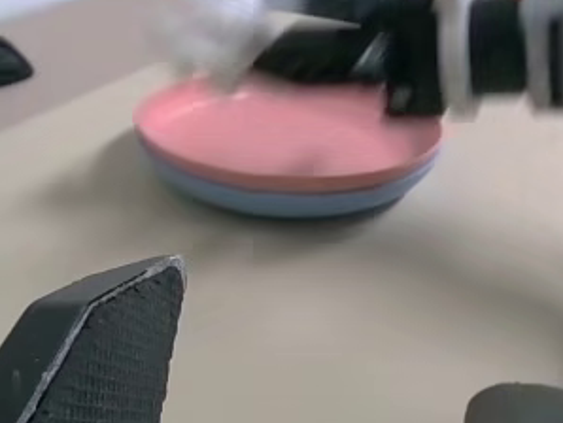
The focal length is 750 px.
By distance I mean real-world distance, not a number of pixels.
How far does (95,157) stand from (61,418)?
0.439 m

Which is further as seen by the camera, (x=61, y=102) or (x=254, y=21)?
(x=61, y=102)

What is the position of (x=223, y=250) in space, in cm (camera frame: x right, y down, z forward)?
(-2.9, 2.0, 39.6)

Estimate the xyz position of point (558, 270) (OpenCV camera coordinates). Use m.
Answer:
(0.148, 0.032, 0.385)

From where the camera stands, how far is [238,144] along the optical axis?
493 millimetres

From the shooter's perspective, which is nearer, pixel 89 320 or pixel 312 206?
pixel 89 320

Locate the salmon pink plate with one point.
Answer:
(282, 129)

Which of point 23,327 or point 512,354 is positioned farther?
point 512,354

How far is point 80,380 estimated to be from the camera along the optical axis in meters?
0.073

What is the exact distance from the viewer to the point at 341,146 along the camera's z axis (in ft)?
1.630

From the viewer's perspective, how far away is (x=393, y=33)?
36.4cm

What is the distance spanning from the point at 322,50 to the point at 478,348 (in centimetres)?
16.7

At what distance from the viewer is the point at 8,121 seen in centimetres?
54.2

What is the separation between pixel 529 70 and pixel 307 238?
148 millimetres

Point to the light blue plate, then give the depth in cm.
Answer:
(276, 206), 39.9 cm

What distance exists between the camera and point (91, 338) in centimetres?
7.6

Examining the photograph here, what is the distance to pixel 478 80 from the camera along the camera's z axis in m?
0.352

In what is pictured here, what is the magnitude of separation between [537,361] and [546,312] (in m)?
0.040

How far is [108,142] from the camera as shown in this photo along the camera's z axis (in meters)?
0.515
